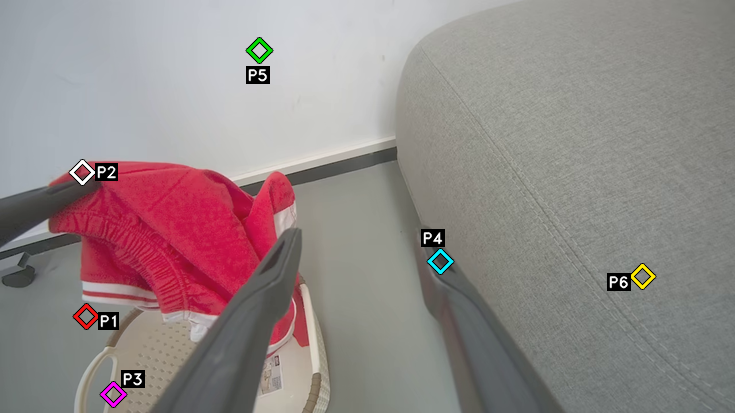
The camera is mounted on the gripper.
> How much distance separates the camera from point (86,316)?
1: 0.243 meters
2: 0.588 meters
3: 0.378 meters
2
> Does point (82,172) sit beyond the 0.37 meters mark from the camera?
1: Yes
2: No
2
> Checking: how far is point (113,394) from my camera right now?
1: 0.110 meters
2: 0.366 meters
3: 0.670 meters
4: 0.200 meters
2
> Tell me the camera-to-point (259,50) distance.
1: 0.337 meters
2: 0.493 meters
2
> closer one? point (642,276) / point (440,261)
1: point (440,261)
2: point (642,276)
1
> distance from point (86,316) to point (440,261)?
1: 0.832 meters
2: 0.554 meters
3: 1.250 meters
1
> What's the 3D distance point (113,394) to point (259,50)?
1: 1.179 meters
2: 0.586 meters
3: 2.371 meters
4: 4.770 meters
2
